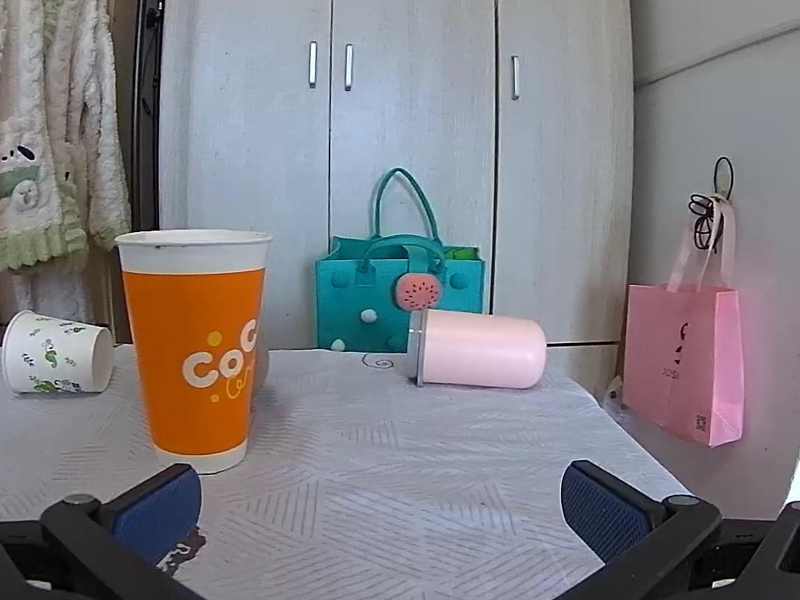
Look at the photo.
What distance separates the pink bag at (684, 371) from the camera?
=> It's 89 centimeters away.
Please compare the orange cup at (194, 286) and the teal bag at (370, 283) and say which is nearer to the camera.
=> The orange cup is closer to the camera.
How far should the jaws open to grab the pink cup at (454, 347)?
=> I'd put it at 6 centimeters.
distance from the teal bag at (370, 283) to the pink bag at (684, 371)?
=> Roughly 58 centimeters.
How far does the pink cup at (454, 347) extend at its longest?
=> That's around 11 centimeters.
